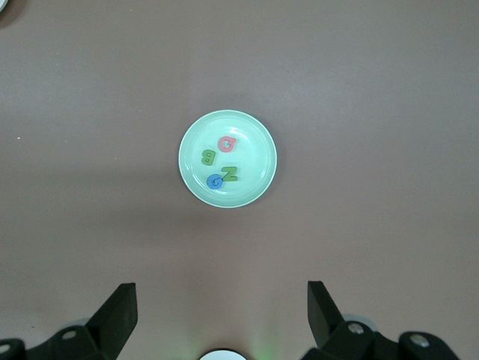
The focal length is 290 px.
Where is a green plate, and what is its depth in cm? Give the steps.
Pixel: (227, 157)
Edges: (179, 158), (276, 158)
Apparent span = 276 - 179 = 97 px
Physical span ≈ 19.7 cm
Depth = focal length · physical span / apparent span = 290 · 19.7 / 97 = 58.9 cm
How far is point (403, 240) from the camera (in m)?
0.637
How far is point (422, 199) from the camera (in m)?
0.620
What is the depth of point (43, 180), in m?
0.620
